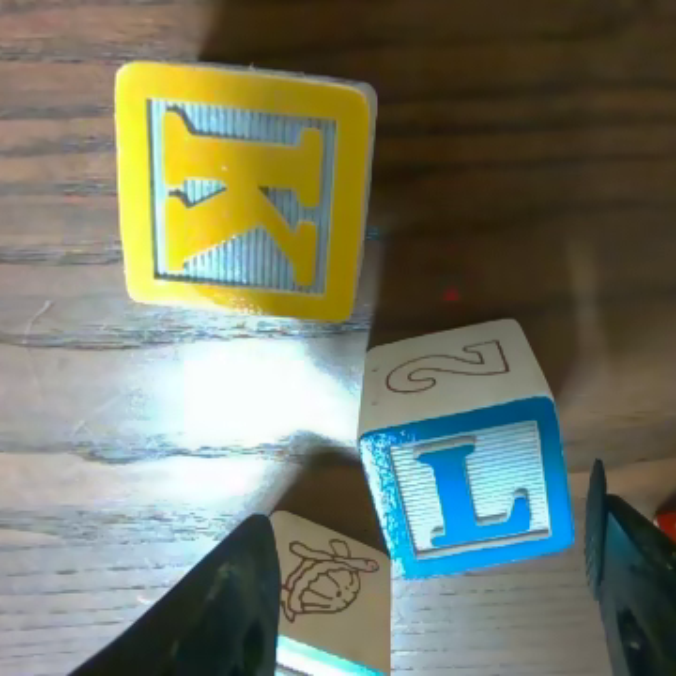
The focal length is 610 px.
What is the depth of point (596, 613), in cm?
14.8
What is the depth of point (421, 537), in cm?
9.7
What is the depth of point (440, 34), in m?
0.096
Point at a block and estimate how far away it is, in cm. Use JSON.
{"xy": [459, 442], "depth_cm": 9.1}
